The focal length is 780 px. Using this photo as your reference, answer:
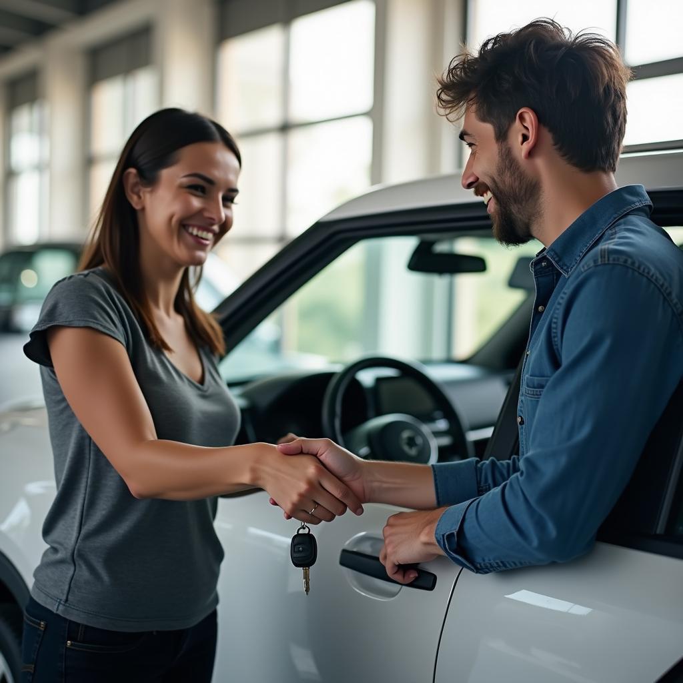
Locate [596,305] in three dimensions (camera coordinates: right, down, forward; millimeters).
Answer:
(290, -41, 893)

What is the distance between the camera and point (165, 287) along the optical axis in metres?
1.59

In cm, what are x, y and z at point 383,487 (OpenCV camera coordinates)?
(7, 23, 124)

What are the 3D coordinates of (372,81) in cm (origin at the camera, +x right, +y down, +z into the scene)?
(27, -225, 680)

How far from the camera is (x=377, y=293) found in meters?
7.31

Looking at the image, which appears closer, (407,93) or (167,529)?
(167,529)

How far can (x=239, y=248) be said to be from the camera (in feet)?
30.5

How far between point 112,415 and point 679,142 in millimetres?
1024

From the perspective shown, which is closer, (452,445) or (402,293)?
(452,445)

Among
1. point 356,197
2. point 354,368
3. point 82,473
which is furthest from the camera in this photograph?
point 354,368

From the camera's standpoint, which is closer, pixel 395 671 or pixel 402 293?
pixel 395 671

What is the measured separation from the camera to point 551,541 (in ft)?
3.08

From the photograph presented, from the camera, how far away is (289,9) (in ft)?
26.7

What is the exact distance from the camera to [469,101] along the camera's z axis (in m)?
1.18

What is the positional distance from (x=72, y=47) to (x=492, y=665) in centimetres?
1213

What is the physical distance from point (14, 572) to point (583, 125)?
4.80 feet

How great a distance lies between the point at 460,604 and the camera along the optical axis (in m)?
1.11

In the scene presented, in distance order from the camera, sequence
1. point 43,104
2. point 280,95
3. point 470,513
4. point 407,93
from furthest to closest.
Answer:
point 43,104 > point 280,95 > point 407,93 > point 470,513

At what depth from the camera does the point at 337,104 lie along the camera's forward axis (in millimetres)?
7707

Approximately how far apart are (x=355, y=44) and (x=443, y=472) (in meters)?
6.85

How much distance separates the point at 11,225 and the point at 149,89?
5.07 metres

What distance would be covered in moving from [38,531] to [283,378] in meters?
0.71

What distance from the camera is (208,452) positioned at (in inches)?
47.1
